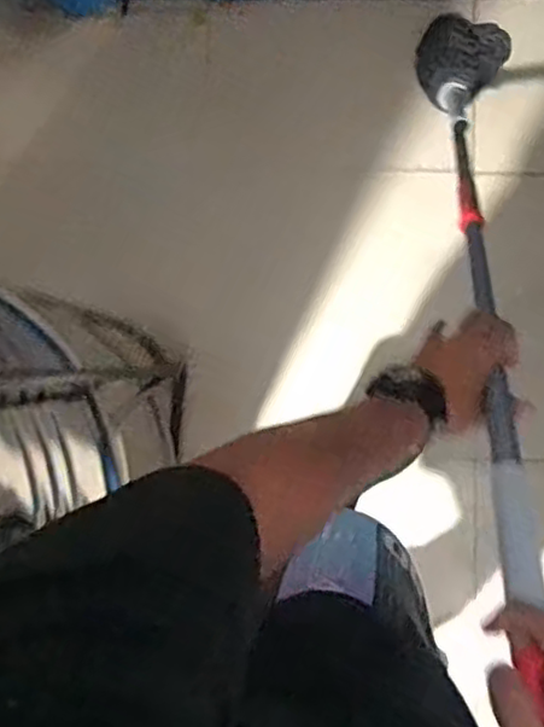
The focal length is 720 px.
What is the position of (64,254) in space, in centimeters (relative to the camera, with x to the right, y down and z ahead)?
(-50.7, -28.9, 188.0)

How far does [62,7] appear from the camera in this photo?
61.80 inches

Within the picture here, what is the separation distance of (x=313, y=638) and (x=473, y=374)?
264 mm

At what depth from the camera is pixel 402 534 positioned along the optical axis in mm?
1430

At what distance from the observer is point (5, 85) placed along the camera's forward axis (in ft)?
5.484

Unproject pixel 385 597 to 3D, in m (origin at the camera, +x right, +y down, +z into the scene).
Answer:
(0.112, 0.211, 0.710)

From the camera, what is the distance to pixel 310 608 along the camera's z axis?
674 millimetres

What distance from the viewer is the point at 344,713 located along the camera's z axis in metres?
0.670

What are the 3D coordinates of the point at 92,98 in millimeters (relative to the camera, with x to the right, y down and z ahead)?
(-423, -641, 1716)

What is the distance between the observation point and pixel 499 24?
1.419 meters

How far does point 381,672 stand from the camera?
0.682 meters

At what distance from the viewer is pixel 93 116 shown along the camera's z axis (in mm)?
1740

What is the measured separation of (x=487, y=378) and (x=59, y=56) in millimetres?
1416

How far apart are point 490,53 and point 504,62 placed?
3.7 cm

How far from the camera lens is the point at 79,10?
5.186 feet
